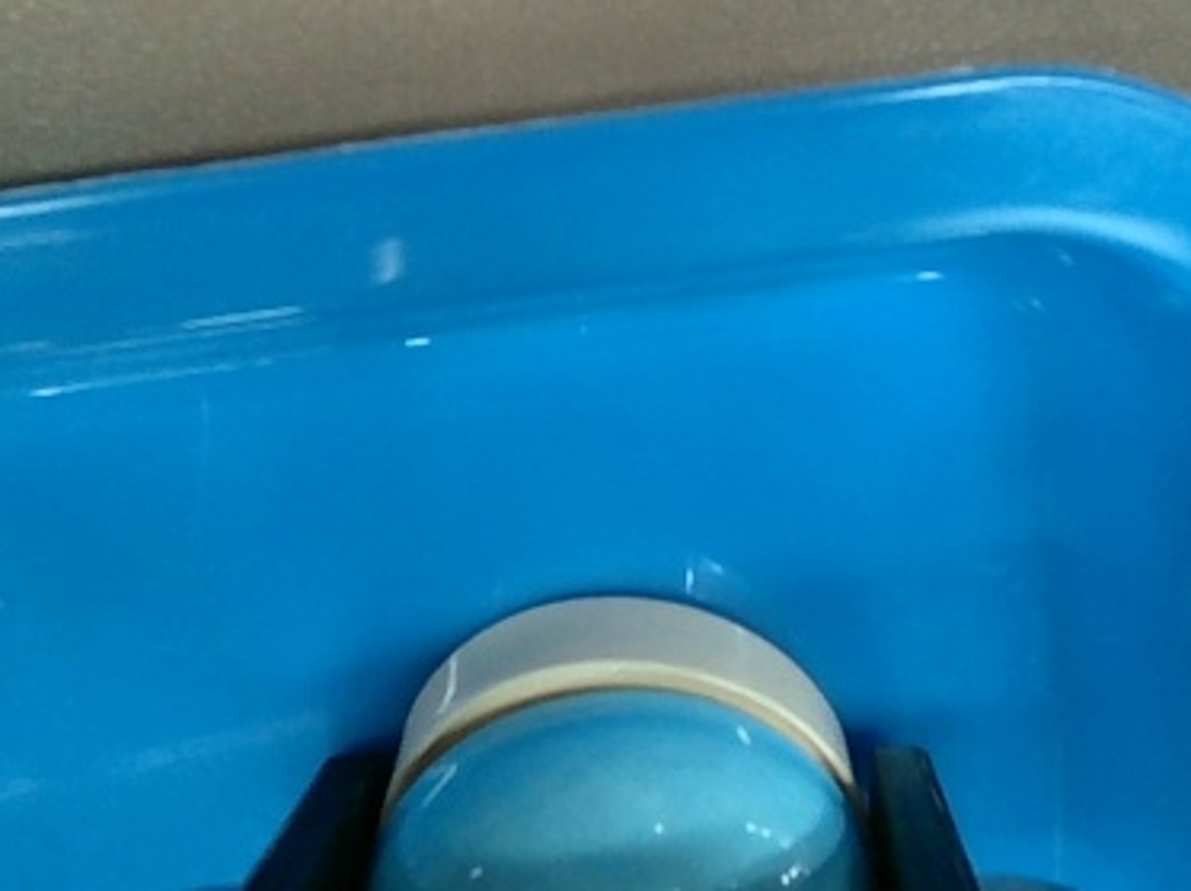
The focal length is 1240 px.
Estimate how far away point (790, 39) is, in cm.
13.4
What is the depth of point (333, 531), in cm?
14.5
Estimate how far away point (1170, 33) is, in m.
0.136
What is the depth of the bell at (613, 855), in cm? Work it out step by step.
Physical size ≈ 5.2 cm
Endpoints: (378, 855), (866, 855)
Apparent size = 866 − 378 = 488 px
Distance from the camera = focal length × physical size / apparent size = 1240 × 5.2 / 488 = 13.2 cm
